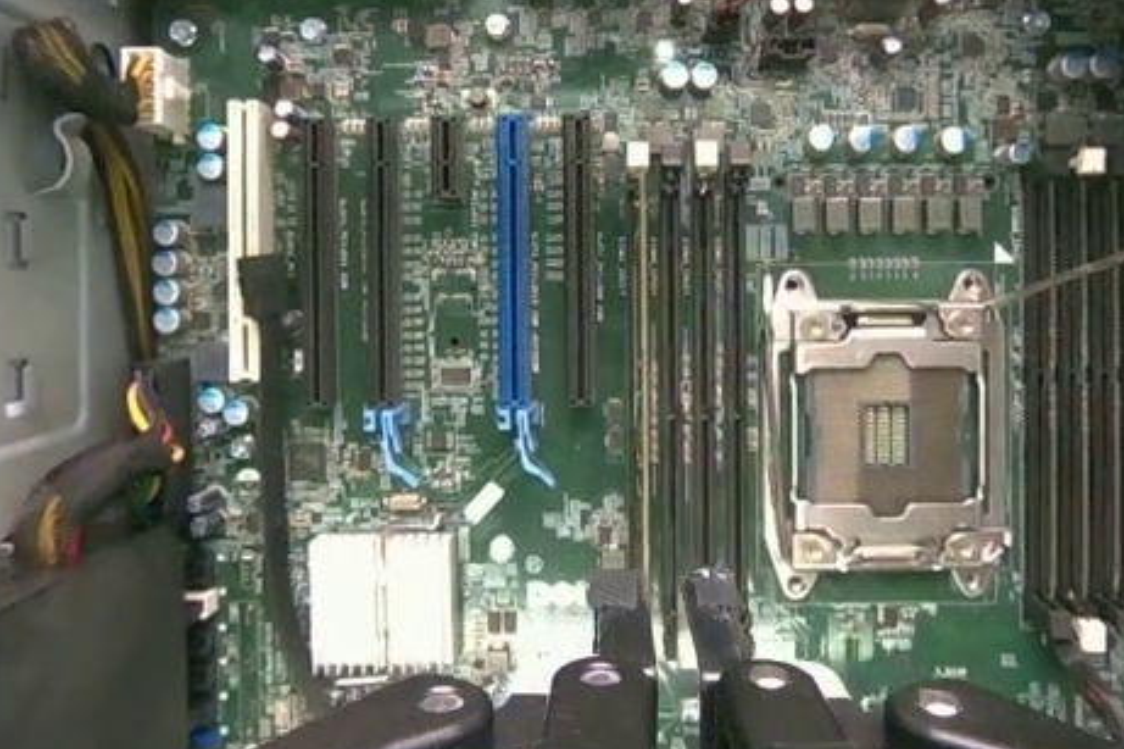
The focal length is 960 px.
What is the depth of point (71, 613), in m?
0.226
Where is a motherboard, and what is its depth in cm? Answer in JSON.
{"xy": [679, 281], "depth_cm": 30.2}
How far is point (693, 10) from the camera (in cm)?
30.4
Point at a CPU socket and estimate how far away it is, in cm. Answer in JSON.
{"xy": [883, 391], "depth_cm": 30.0}
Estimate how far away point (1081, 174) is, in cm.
29.6
